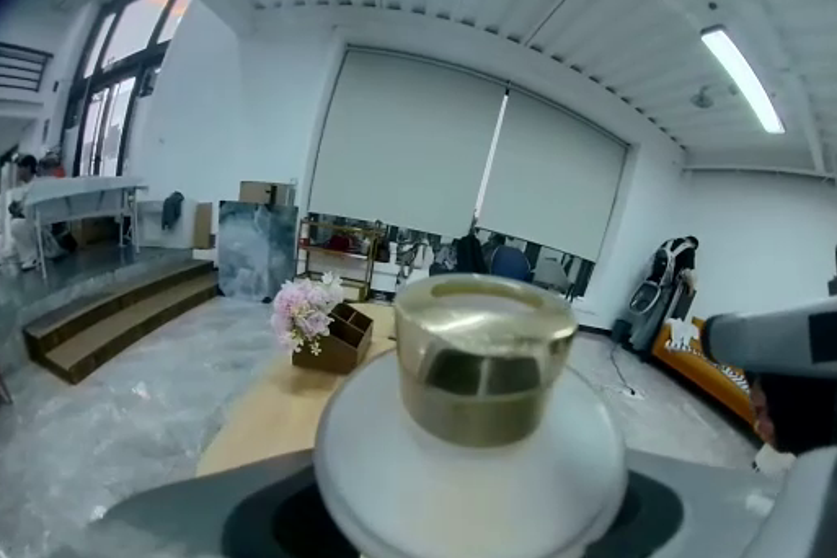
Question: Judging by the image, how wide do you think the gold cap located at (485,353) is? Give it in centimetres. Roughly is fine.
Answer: 5cm.

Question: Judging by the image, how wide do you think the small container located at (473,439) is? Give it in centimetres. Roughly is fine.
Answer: 4cm.

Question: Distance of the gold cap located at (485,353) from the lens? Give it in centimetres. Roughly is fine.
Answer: 6cm.

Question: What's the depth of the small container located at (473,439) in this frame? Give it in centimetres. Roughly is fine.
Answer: 6cm.

